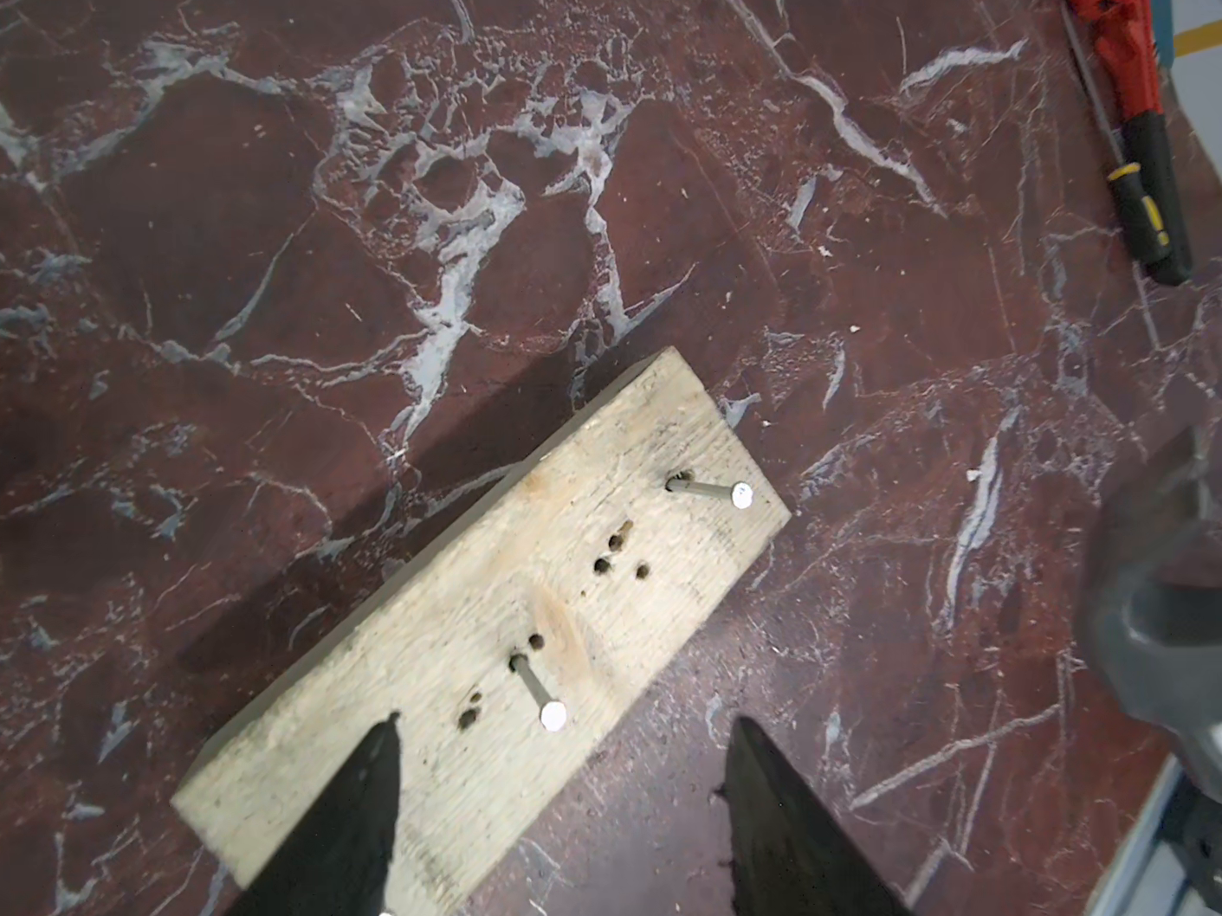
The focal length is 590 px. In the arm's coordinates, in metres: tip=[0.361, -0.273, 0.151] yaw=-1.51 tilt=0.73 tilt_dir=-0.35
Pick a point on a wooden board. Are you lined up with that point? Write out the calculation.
Wooden board: pixel (503, 582)
Going straight down, the gripper lands at: (463, 641)
Error right in the picture ≈ 0.012 m
Error up in the picture ≈ 0.017 m
Picture right, in the arm's axes = (cos(yaw), sin(yaw)) = (cos(-1.51), sin(-1.51)) = (0.061, -0.998)
Picture up, in the arm's axes = (-sin(yaw), cos(yaw)) = (0.998, 0.061)
Move = error right × picture right + error up × picture up = 0.012 × (0.061, -0.998) + 0.017 × (0.998, 0.061) = (0.018, -0.011) m
Goal = tip + move = (0.361, -0.273) + (0.018, -0.011) = (0.379, -0.284) m
Length of the move = √(0.018² + (-0.011)²) = 0.021 m
Lined up (within 0.02 m)? 0.021 ≥ 0.02, so no
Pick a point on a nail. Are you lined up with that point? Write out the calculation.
Nail: pixel (740, 492)
Going straight down, the gripper lands at: (463, 641)
Error right in the picture ≈ 0.086 m
Error up in the picture ≈ 0.044 m
Picture right, in the arm's axes = (cos(yaw), sin(yaw)) = (cos(-1.51), sin(-1.51)) = (0.061, -0.998)
Picture up, in the arm's axes = (-sin(yaw), cos(yaw)) = (0.998, 0.061)
Move = error right × picture right + error up × picture up = 0.086 × (0.061, -0.998) + 0.044 × (0.998, 0.061) = (0.049, -0.083) m
Goal = tip + move = (0.361, -0.273) + (0.049, -0.083) = (0.410, -0.356) m
Length of the move = √(0.049² + (-0.083)²) = 0.096 m
Lined up (within 0.02 m)? 0.096 ≥ 0.02, so no
